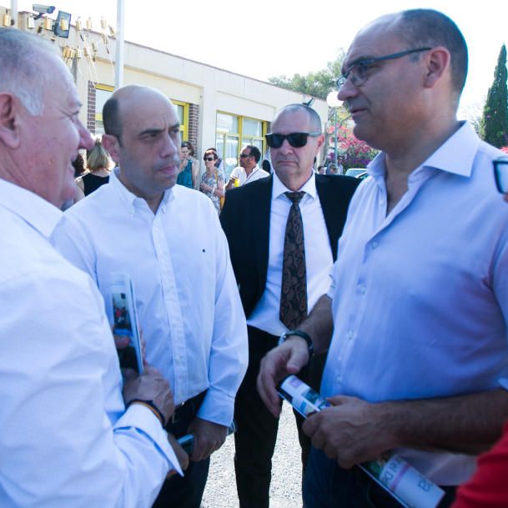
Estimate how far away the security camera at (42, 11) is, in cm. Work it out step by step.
Opposite edges: (32, 8), (55, 10)
True span: about 39.8 cm
Span in the image = sqrt((55 - 32)^2 + (10 - 8)^2) = 23 px
Focal length: about 490 px
Depth = focal length * true span / span in the image = 490 * 39.8 / 23 = 847.9 cm
